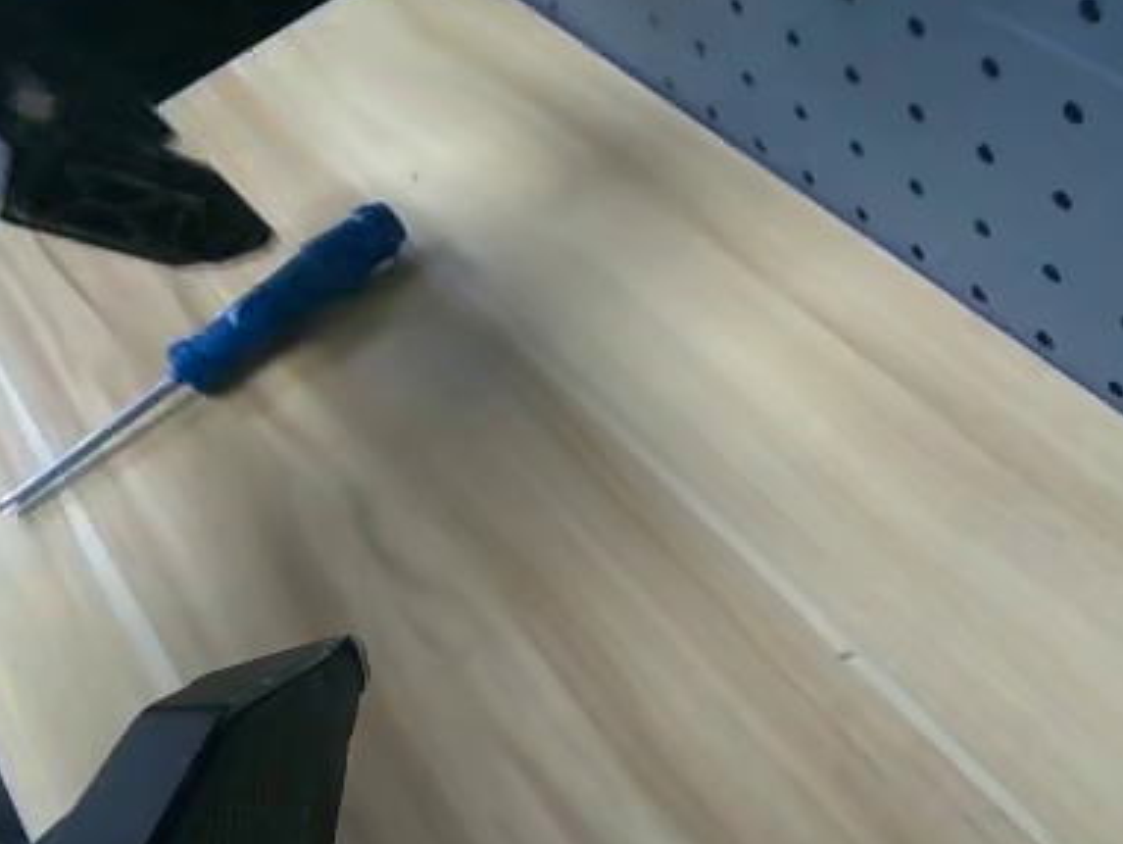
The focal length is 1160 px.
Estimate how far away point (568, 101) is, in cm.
40.7
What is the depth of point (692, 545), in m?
0.299
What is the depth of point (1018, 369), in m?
0.310
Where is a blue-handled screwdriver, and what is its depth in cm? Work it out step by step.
Location: (333, 269)
Opposite edges: (9, 511), (394, 222)
Apparent span = √((394 - 9)² + (511 - 222)²) = 481 px
Real span ≈ 15.3 cm
Depth = focal length · real span / apparent span = 1160 · 15.3 / 481 = 36.9 cm
